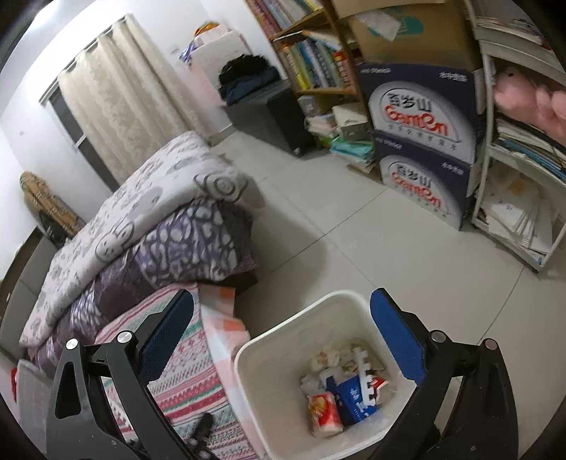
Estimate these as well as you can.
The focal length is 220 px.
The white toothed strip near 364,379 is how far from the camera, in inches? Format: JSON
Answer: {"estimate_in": 14}
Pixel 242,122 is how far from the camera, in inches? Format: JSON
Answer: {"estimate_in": 66}
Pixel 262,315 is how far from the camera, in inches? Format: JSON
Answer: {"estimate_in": 25}
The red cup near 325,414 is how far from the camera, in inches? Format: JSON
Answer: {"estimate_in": 12}
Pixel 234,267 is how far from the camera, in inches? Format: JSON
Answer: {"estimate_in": 21}
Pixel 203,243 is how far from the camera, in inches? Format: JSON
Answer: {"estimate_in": 20}
